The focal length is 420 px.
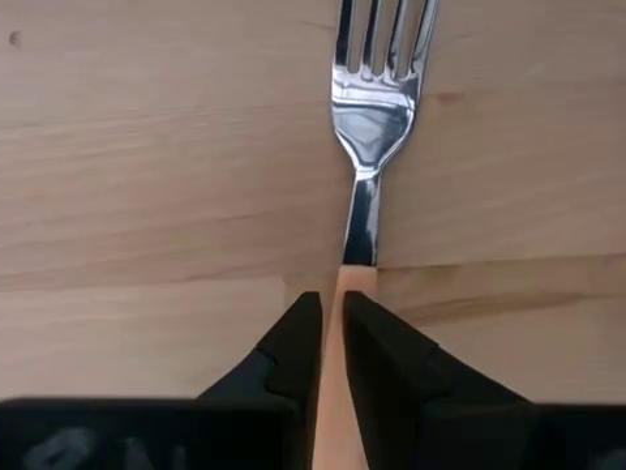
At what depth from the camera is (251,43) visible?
11.1 centimetres

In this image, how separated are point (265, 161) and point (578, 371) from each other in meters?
0.107

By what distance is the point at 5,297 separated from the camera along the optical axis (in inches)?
4.71

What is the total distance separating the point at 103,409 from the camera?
0.106 ft

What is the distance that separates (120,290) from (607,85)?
0.471 feet

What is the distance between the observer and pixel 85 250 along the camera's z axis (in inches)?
4.64

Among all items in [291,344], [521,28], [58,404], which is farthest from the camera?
[521,28]

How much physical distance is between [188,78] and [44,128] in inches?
1.68

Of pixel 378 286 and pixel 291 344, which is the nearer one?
pixel 291 344

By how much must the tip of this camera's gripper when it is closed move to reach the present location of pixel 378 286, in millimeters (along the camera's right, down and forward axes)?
(12, -4, 10)

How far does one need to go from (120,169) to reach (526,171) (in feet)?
0.363

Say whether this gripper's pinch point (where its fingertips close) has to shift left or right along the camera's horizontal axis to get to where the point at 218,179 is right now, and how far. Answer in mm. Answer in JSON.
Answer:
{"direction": "left", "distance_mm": 32}

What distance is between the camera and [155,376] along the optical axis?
0.123 meters

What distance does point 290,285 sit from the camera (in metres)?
0.120

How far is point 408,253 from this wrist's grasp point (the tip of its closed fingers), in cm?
2.6

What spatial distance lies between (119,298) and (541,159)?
12.4cm

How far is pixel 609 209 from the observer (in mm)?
117

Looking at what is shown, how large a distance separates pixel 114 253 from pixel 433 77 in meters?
0.100

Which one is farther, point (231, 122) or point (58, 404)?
point (231, 122)

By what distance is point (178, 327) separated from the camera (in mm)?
121

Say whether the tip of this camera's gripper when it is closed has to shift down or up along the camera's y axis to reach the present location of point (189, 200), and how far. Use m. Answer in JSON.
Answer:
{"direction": "up", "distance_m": 0.028}

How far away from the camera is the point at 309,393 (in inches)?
2.48

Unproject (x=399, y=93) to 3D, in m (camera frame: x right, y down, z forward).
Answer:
(0.023, -0.037, 0.112)

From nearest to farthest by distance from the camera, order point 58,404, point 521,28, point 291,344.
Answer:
point 58,404, point 291,344, point 521,28

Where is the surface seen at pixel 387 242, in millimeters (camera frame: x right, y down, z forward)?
(21, 2, 118)

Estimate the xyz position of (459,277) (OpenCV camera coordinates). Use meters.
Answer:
(0.041, 0.012, 0.119)

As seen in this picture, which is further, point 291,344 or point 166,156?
point 166,156
